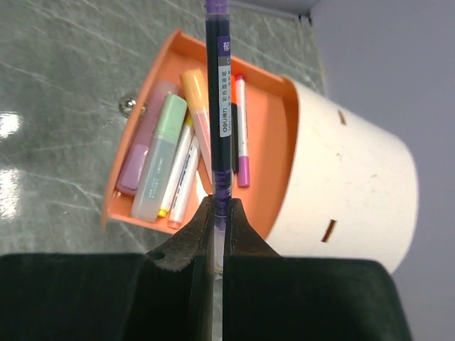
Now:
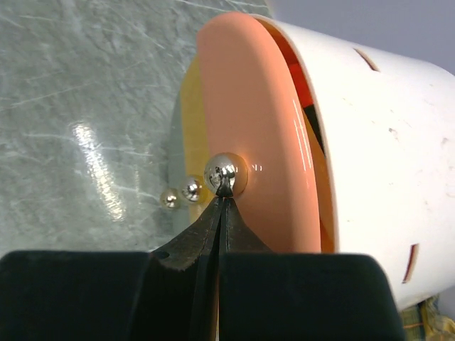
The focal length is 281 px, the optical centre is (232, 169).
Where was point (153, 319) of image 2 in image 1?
on the gripper
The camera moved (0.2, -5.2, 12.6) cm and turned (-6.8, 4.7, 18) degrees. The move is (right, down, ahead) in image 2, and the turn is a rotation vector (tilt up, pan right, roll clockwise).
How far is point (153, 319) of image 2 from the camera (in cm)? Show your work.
Same point in image 1: it moves with the camera, so can't triangulate
Estimated depth ~ 3.7 cm
